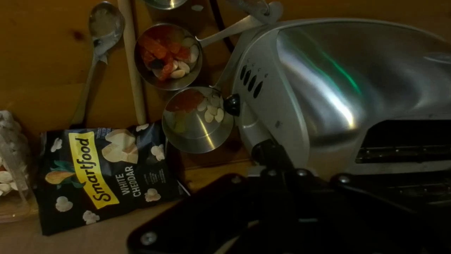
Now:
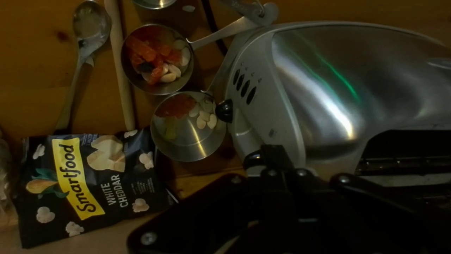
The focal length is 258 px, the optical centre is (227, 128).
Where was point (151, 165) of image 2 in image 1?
[162, 157]
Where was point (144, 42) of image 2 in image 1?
[155, 41]
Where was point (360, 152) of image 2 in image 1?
[361, 141]
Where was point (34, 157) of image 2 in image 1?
[51, 150]
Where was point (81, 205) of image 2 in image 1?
[97, 195]
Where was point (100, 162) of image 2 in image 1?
[115, 154]
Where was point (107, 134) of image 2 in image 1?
[120, 128]
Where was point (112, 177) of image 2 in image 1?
[126, 169]
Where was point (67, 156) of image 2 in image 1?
[83, 148]
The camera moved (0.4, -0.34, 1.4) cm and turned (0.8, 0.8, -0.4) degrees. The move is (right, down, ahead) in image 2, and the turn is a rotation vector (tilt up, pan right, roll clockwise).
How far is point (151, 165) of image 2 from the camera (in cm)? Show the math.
Same point in image 1: (162, 157)
Lens distortion: small
Corrected for the turn = (162, 157) rotated by (-0.8, -0.8, 0.4) degrees = (158, 160)
Parallax in x = 158 − 151 = 7 px, too small to triangulate
Depth by eye ≈ 29.6 cm
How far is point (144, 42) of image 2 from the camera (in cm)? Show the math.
Same point in image 1: (155, 41)
Lens distortion: small
Corrected for the turn = (155, 41) rotated by (-0.8, -0.8, 0.4) degrees = (152, 44)
Parallax in x = 152 − 144 = 8 px, too small to triangulate
Depth by eye ≈ 25.3 cm
